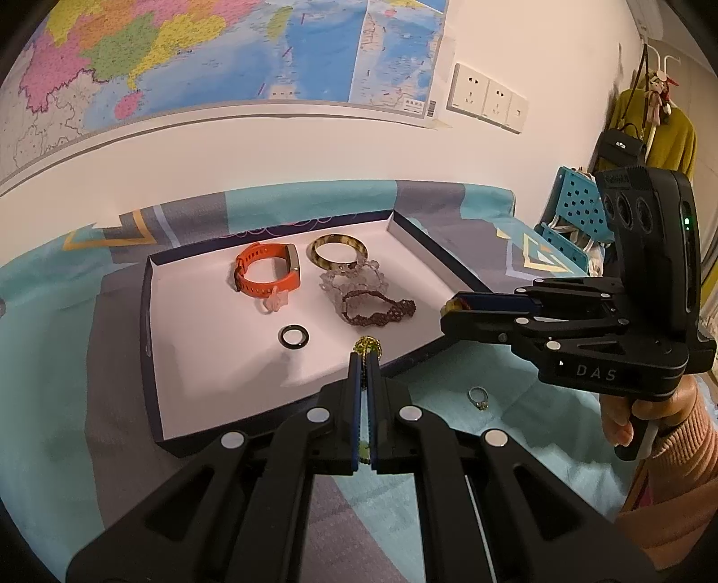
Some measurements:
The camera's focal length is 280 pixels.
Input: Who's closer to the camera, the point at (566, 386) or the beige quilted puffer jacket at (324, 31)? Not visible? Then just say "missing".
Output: missing
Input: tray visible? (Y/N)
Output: Y
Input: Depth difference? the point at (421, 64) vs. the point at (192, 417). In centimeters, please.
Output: roughly 15.5 cm
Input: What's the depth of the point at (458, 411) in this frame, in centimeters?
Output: roughly 18.5 cm
